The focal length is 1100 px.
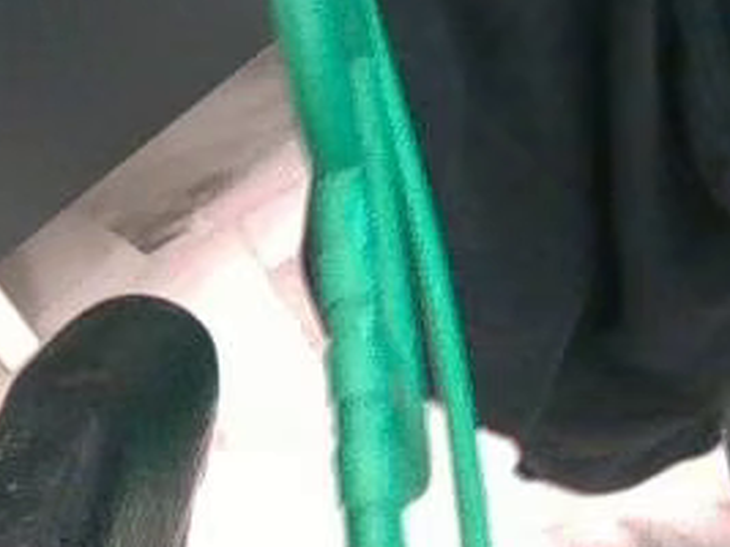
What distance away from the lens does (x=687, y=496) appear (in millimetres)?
831

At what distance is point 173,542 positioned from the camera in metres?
0.084

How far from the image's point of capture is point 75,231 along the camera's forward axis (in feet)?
3.592

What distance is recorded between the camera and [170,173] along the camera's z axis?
112.3 cm

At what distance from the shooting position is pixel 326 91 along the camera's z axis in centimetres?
8.3
